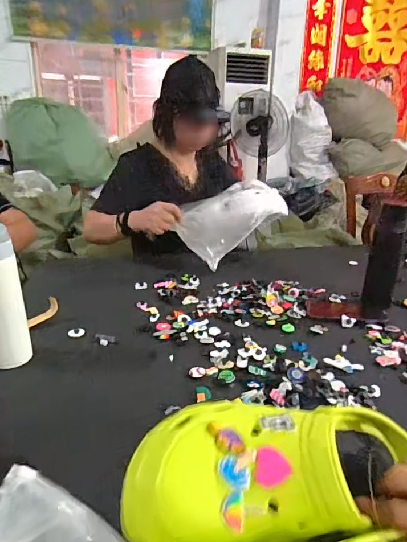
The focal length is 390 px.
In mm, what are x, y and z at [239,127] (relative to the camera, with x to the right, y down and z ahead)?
(256, -1036, 2800)

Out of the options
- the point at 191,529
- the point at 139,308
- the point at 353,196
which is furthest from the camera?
the point at 353,196

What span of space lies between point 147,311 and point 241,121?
7.461ft

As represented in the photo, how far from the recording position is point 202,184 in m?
1.31

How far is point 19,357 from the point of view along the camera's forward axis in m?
0.63

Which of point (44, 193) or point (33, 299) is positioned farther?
point (44, 193)

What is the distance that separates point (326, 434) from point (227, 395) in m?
0.30

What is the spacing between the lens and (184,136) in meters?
1.14

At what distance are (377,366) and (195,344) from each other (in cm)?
31.4

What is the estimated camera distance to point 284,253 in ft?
4.08

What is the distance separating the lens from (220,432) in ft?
0.98

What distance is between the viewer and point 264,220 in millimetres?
972

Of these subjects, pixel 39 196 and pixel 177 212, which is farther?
pixel 39 196

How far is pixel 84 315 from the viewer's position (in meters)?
0.80

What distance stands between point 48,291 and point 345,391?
0.66m

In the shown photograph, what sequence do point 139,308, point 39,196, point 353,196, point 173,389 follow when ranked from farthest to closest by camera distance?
point 39,196, point 353,196, point 139,308, point 173,389

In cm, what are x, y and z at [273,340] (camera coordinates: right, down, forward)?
(13.1, 13.0, 72.9)

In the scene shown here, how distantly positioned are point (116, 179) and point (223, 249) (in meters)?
0.45

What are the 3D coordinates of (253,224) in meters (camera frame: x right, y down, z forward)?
(0.125, -0.115, 0.964)

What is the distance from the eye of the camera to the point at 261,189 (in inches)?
39.86

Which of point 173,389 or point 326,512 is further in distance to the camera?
point 173,389

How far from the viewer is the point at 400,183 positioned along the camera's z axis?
132.4 centimetres

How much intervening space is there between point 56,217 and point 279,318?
5.599ft
